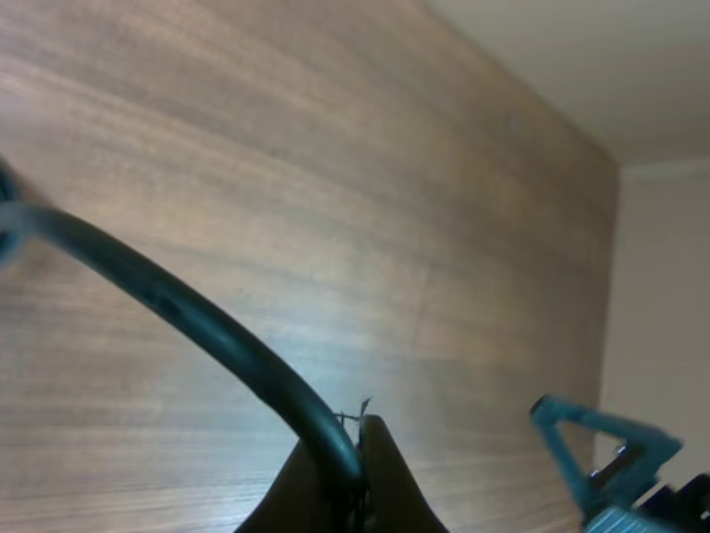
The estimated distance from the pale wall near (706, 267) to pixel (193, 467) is 79.3 centimetres.
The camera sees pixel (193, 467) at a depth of 37.3 centimetres.
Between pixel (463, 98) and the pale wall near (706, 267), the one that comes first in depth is pixel (463, 98).
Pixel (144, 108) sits 35.1 centimetres from the camera.
